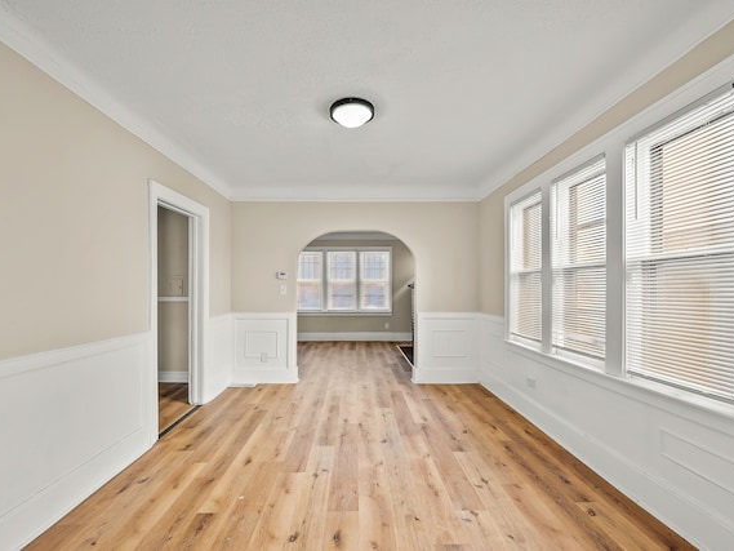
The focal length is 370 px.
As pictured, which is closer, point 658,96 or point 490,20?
point 490,20

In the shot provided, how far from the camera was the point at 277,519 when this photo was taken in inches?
79.8

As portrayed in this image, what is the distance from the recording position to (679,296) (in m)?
1.99

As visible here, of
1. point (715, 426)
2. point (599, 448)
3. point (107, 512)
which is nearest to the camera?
point (715, 426)

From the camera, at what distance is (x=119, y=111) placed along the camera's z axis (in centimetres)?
255

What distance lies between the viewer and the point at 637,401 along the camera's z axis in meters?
2.21

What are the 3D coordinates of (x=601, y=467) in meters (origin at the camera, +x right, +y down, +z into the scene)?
(1.55, 1.27, 2.48)

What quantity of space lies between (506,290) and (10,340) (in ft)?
13.2

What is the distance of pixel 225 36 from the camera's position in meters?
1.87

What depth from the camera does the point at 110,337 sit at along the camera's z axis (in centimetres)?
244

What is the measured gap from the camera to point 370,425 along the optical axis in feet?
11.2

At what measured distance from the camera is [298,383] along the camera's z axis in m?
4.85

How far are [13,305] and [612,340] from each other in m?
3.39

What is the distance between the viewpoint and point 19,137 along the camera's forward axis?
180 centimetres

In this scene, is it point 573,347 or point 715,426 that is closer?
point 715,426

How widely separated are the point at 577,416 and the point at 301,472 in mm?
2055

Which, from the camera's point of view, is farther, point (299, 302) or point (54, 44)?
point (299, 302)

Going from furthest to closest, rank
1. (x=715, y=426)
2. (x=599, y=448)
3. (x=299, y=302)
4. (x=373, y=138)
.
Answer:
1. (x=299, y=302)
2. (x=373, y=138)
3. (x=599, y=448)
4. (x=715, y=426)

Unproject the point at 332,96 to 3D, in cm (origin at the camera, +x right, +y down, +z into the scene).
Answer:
(-24, -121, 249)

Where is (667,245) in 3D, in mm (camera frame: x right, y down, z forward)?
(1645, -163, 2064)

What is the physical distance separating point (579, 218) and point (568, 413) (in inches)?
59.5

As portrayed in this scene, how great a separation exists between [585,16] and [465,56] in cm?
57

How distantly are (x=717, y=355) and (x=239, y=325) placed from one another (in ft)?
15.0
